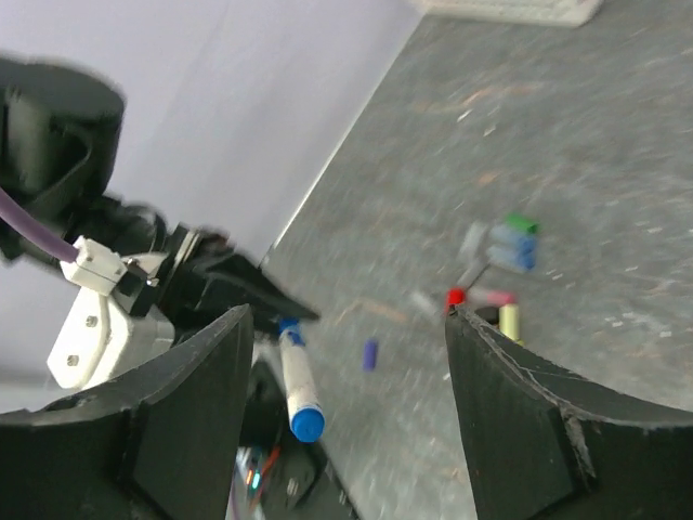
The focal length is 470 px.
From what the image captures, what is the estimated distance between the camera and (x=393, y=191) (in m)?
0.569

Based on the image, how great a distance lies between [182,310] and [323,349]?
320 mm

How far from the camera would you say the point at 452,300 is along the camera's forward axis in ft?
1.451

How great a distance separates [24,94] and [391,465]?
39.9cm

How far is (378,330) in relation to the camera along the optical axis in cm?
51.0

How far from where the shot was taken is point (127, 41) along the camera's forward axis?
22.60 inches

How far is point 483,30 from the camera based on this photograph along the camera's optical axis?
0.548m

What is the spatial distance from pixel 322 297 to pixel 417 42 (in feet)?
1.212

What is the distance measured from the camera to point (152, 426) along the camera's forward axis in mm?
72

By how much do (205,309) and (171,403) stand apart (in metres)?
0.197

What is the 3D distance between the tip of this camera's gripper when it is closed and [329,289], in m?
0.448

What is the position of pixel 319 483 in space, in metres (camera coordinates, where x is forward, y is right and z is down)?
(0.495, -0.028, 0.238)

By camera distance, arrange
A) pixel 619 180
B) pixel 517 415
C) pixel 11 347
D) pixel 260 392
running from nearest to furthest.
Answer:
pixel 517 415, pixel 619 180, pixel 260 392, pixel 11 347

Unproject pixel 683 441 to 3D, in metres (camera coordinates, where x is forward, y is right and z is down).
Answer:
(0.044, 0.032, 0.017)

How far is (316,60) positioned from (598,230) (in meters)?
0.480

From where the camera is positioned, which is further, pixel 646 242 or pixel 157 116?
pixel 157 116

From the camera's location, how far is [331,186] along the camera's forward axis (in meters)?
0.669

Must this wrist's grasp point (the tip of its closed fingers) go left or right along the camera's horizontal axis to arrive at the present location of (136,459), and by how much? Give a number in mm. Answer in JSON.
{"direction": "left", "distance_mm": 31}

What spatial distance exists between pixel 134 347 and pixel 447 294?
1.050 feet

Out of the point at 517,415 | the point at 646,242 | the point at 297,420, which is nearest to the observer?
the point at 517,415

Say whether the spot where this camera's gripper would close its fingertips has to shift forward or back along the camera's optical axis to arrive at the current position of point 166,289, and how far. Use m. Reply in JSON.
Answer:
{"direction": "forward", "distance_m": 0.105}

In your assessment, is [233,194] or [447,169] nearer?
[447,169]

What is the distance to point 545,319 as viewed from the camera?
379mm

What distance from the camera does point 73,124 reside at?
9.22 inches

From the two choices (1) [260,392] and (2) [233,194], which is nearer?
(1) [260,392]

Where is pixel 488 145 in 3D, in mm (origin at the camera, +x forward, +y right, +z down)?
(485, 149, -119)

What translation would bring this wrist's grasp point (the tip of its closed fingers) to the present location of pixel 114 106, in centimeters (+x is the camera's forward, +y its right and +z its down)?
(9.9, -12.4, -9.8)
